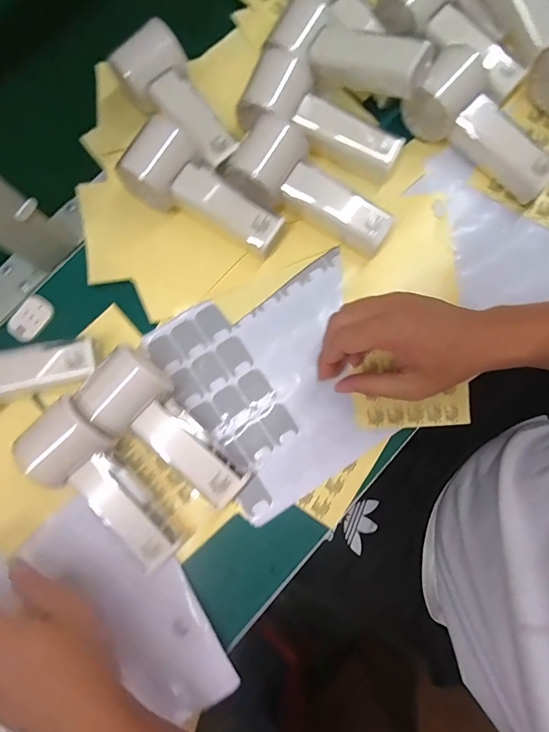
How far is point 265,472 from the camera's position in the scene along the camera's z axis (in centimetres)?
35.1

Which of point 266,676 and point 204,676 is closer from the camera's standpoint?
point 204,676

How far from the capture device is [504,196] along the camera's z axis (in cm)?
37.9

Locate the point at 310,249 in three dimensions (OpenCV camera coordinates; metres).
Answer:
(0.034, -0.110, 0.379)

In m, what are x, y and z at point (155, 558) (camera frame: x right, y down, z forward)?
(-0.093, 0.151, 0.316)

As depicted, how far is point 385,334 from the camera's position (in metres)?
0.29

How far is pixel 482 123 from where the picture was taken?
1.170 feet

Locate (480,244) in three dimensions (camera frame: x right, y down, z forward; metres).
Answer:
(0.192, -0.114, 0.372)

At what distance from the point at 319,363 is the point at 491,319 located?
0.14m

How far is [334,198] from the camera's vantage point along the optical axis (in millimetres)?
351

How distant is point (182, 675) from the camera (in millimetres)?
333

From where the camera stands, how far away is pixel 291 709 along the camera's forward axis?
1.991 ft

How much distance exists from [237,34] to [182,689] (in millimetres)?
615

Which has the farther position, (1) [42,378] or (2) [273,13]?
(2) [273,13]

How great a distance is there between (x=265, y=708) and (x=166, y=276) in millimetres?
635

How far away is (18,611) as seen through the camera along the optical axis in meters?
0.28

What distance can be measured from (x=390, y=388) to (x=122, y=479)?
0.23 m

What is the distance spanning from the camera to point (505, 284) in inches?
14.46

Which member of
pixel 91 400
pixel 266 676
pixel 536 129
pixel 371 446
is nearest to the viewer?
pixel 91 400

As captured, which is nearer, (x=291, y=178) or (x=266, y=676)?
(x=291, y=178)

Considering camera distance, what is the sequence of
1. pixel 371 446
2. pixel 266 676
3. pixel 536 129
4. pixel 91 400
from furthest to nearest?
pixel 266 676 > pixel 536 129 > pixel 371 446 > pixel 91 400

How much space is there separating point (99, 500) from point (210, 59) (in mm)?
437

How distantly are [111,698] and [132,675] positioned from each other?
0.06 m
